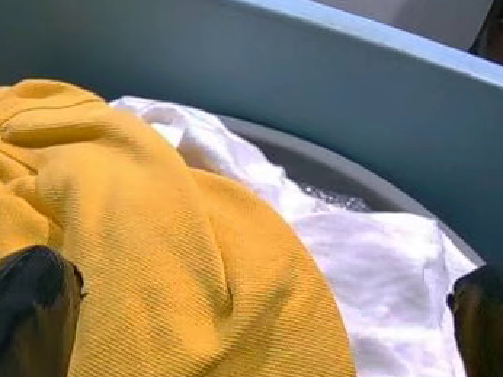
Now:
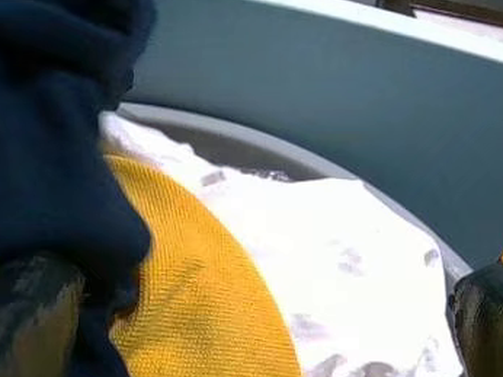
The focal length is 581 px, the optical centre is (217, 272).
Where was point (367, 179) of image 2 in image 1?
[441, 218]
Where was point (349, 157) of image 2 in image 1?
[428, 195]
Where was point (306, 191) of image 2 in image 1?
[380, 222]
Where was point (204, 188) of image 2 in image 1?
[292, 213]
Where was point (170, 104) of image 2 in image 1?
[268, 123]
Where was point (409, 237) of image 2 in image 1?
hidden
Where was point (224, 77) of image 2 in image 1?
[322, 106]
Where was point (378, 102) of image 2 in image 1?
[464, 147]
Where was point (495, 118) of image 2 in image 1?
out of view
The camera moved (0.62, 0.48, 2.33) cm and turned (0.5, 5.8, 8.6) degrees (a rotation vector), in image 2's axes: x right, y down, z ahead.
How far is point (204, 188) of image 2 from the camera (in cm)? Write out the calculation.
In image 1: (292, 213)
Lens distortion: small
Corrected for the turn = (292, 213) rotated by (-0.5, -5.8, -8.6) degrees = (224, 212)
Disparity in y = 212 − 188 = 24 px
Pixels from centre = 212 − 272 = -60 px
Depth = (focal length × move down − pixels from centre × move ahead) / disparity = (581 × 0.48 − (-60) × 2.33) / 24 = (278.88 − (-139.8)) / 24 = 418.68 / 24 = 17.4 cm
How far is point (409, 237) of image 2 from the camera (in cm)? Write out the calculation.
In image 1: hidden, so can't triangulate
Depth by eye ≈ 20.5 cm
